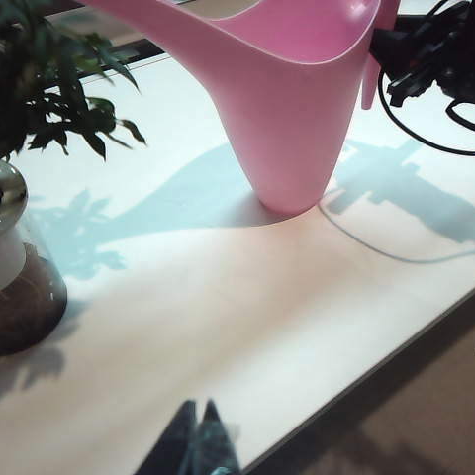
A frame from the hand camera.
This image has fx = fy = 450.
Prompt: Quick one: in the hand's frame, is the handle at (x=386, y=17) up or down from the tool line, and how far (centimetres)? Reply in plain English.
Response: The up/down move of the end effector in its own frame that lines it up with the handle at (x=386, y=17) is 5.7 centimetres up.

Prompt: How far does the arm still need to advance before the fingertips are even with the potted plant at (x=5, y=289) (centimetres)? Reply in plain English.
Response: Along where the gripper points, the separation between its tips and the potted plant at (x=5, y=289) is 21.7 centimetres.

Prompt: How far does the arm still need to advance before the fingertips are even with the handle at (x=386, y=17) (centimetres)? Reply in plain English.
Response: Along where the gripper points, the separation between its tips and the handle at (x=386, y=17) is 37.7 centimetres.

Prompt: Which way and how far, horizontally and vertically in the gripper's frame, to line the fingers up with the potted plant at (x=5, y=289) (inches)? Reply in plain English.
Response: Aligning the claw with the potted plant at (x=5, y=289) in gripper coordinates takes 6.9 inches to the left and 4.8 inches down.

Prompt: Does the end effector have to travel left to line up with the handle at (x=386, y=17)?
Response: No

